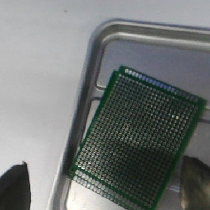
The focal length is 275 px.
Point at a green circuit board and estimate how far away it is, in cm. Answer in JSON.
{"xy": [137, 137], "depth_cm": 18.2}
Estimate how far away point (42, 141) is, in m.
0.20
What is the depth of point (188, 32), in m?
0.18
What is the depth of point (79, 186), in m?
0.19
